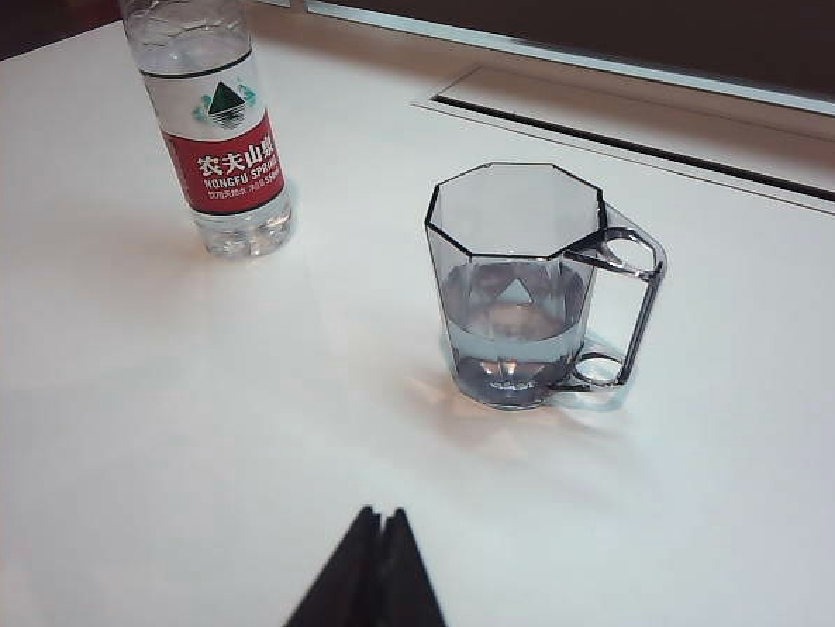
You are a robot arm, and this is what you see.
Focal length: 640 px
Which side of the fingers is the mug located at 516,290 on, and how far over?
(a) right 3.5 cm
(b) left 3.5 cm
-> a
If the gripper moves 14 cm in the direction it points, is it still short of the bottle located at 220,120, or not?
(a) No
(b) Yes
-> b
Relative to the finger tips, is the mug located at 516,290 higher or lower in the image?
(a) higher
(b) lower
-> a
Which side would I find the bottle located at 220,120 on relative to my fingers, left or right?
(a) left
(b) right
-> a
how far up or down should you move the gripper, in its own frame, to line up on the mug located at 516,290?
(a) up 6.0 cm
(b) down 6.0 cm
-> b
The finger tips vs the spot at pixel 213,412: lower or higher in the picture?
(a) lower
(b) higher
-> a
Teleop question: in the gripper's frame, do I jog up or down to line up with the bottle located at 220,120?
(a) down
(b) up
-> a
